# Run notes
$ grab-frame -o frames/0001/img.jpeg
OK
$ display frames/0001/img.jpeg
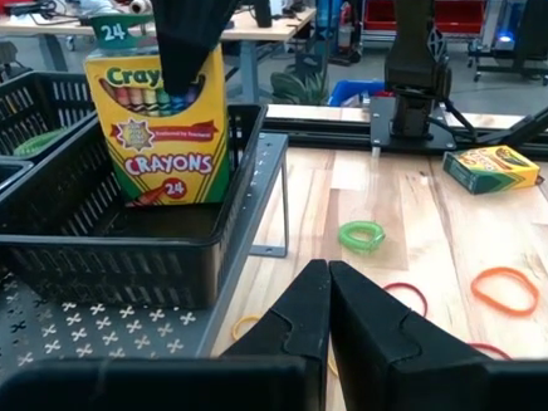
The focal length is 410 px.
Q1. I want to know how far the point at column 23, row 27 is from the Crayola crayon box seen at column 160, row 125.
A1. 2138 mm

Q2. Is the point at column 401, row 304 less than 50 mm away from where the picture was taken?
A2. nope

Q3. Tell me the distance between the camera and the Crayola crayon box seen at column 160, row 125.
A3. 240 mm

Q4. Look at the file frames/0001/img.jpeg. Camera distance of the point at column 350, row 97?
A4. 2295 mm

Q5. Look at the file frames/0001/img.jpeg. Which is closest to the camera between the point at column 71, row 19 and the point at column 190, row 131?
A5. the point at column 190, row 131

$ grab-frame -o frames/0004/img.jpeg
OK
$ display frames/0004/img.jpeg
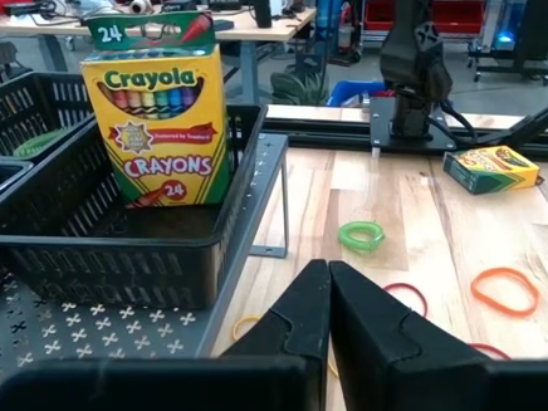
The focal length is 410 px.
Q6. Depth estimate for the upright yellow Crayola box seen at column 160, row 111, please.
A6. 236 mm

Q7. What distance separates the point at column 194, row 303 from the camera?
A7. 193 mm

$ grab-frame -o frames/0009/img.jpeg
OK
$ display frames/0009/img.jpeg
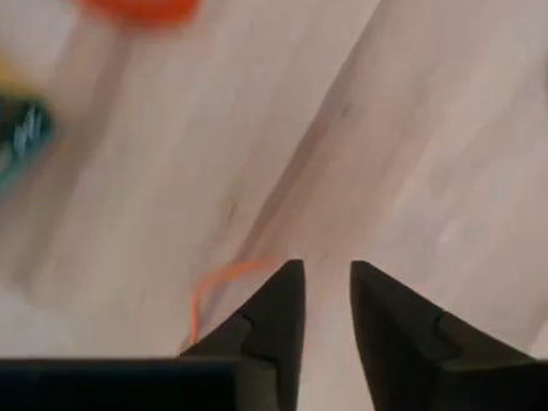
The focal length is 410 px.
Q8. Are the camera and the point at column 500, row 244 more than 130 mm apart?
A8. yep

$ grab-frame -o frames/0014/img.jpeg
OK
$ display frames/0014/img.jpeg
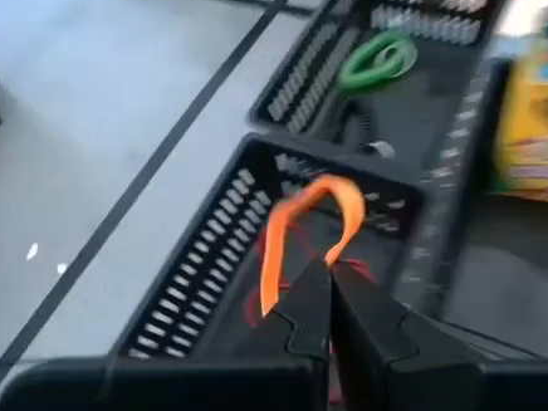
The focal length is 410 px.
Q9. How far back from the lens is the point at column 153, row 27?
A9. 2049 mm

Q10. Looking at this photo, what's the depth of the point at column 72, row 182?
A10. 1691 mm

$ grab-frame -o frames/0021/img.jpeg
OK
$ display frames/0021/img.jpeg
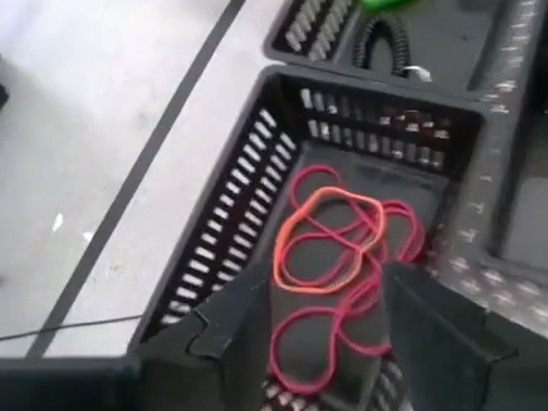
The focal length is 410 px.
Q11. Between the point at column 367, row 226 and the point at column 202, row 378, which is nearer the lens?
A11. the point at column 202, row 378

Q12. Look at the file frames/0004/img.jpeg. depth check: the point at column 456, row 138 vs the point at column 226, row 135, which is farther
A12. the point at column 456, row 138

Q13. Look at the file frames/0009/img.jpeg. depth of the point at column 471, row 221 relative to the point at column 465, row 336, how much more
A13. 105 mm

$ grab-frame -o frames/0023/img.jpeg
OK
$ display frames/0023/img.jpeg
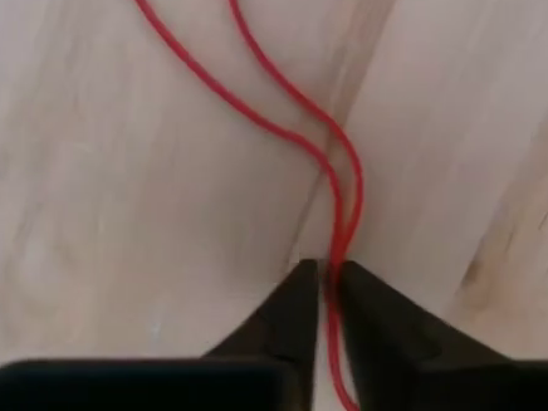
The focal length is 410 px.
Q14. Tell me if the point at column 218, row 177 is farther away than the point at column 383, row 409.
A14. yep

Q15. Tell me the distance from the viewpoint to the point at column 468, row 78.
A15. 93 mm

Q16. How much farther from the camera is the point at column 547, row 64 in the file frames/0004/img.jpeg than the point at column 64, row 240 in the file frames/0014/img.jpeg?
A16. 1883 mm

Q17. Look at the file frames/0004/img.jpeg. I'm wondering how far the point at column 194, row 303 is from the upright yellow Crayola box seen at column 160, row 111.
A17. 112 mm

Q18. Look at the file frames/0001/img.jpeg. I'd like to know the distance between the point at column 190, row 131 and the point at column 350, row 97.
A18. 2183 mm

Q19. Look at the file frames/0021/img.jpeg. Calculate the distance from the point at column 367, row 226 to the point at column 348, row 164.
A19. 40 mm

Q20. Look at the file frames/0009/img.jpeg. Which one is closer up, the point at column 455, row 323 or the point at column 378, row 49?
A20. the point at column 455, row 323

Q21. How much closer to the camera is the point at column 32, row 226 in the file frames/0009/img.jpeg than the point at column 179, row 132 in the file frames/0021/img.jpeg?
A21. 354 mm

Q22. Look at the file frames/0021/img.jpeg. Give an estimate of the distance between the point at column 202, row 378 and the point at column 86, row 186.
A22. 522 mm

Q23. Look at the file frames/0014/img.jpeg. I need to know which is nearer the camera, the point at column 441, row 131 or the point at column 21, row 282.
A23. the point at column 441, row 131

